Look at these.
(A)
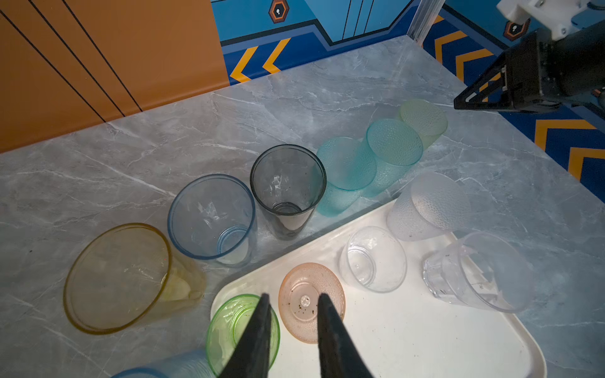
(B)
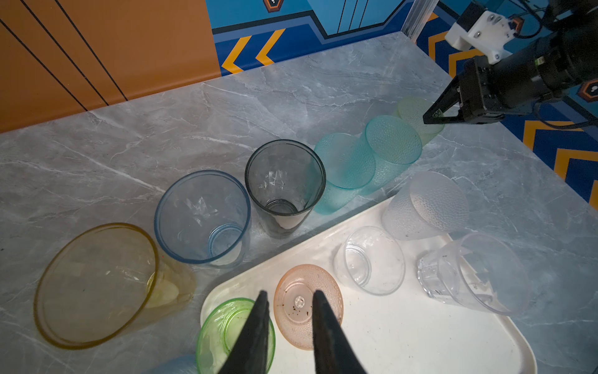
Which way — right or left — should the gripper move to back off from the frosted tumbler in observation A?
Left.
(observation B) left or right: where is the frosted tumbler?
Right.
